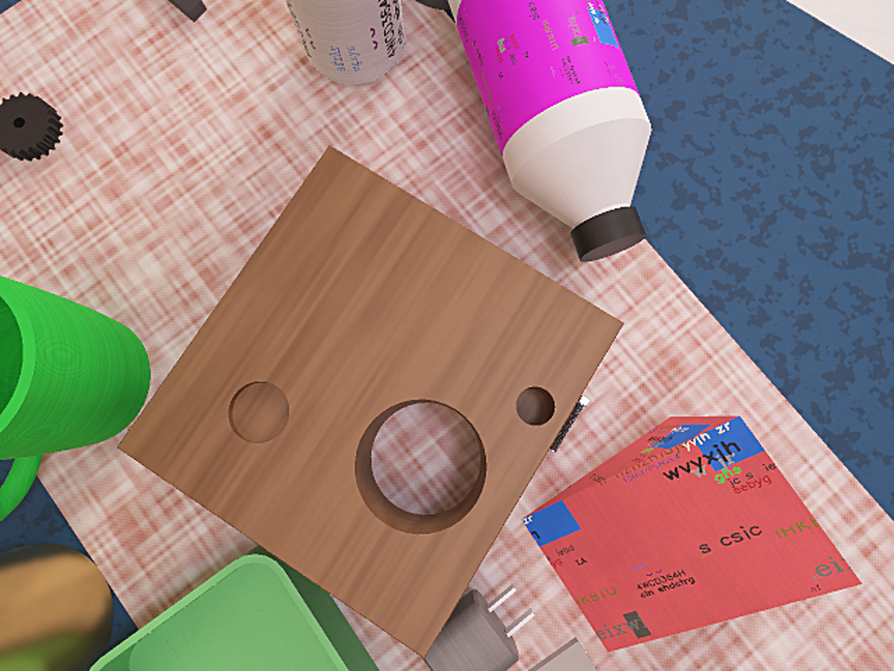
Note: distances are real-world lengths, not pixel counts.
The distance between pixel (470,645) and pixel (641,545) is 82 millimetres.
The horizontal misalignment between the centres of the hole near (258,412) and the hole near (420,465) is 68 millimetres.
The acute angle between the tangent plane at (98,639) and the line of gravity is 0 degrees.
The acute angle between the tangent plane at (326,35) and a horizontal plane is 90 degrees.
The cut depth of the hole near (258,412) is 4 millimetres.
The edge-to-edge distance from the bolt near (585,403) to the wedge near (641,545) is 17 millimetres.
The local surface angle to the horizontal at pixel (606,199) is 34 degrees.
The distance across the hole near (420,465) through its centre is 52 millimetres.
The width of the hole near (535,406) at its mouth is 16 millimetres.
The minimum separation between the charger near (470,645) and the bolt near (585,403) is 61 millimetres.
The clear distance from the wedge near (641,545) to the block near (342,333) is 13 millimetres.
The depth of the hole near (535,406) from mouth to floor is 17 millimetres.
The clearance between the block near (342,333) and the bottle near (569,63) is 19 millimetres.
